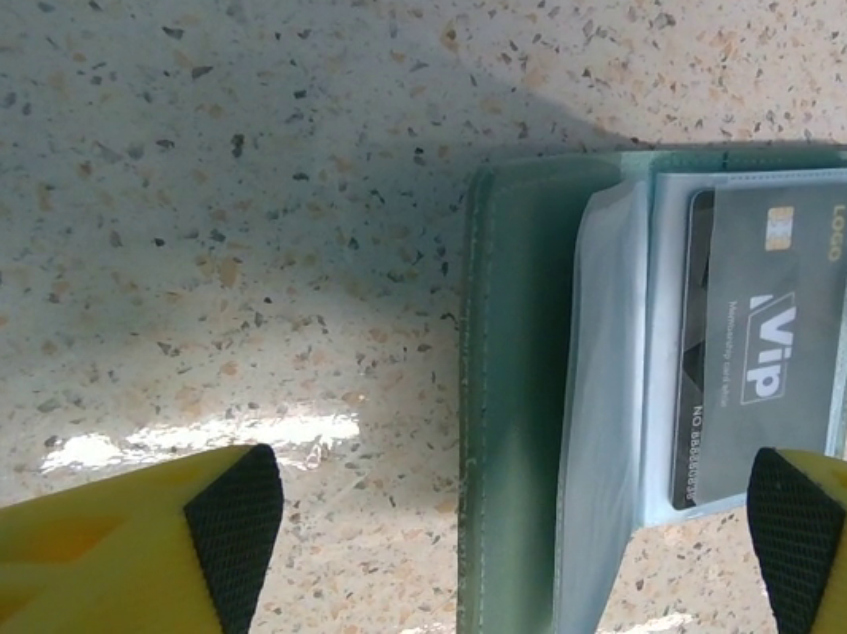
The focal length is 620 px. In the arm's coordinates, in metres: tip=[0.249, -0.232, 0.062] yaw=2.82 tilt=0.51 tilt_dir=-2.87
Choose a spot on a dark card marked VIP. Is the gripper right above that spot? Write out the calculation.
Dark card marked VIP: at (768, 348)
Going straight down, the gripper lands at: (418, 363)
Error right in the picture ≈ 0.092 m
Error up in the picture ≈ -0.006 m (measured parallel to the ground, though from here the point appears above the landing spot)
Picture right, in the arm's axes = (cos(yaw), sin(yaw)) = (cos(2.82), sin(2.82)) = (-0.949, 0.316)
Picture up, in the arm's axes = (-sin(yaw), cos(yaw)) = (-0.316, -0.949)
Move = error right × picture right + error up × picture up = 0.092 × (-0.949, 0.316) + (-0.006) × (-0.316, -0.949) = (-0.085, 0.035) m
Goal = tip + move = (0.249, -0.232) + (-0.085, 0.035) = (0.164, -0.197) m
Length of the move = √((-0.085)² + 0.035²) = 0.092 m
Lined up (within 0.02 m)? 0.092 ≥ 0.02, so no
